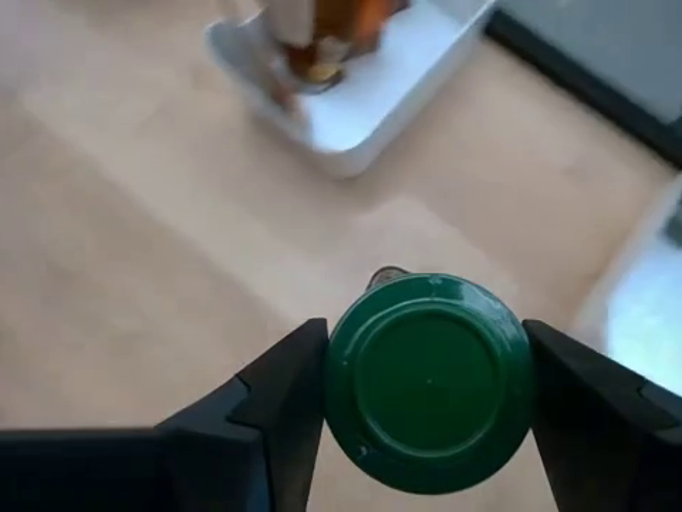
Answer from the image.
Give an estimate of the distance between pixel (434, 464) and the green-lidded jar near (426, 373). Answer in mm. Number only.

18

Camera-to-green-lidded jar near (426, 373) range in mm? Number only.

91

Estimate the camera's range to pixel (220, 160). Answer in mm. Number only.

399

